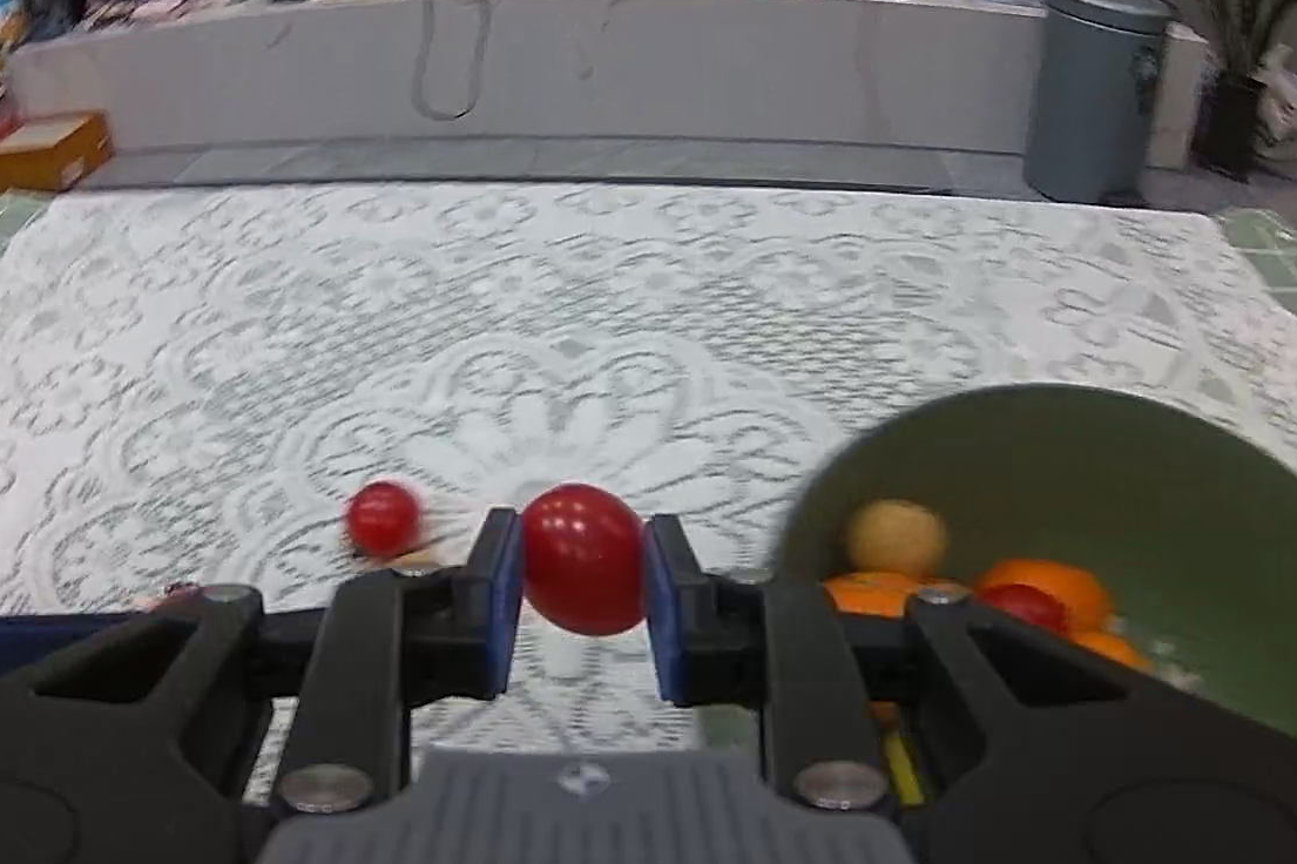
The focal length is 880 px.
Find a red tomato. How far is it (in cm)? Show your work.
Location: (582, 539)
Opposite edges: (580, 484), (583, 634)
Size in pixels = √((583 - 580)² + (634 - 484)²) = 150 px
Physical size ≈ 2.6 cm
Distance = focal length × physical size / size in pixels = 880 × 2.6 / 150 = 15.3 cm
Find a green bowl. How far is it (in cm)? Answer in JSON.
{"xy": [1228, 571], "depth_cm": 22.4}
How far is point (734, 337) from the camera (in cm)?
43.0
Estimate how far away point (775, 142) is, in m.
1.719
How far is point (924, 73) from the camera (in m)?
1.599
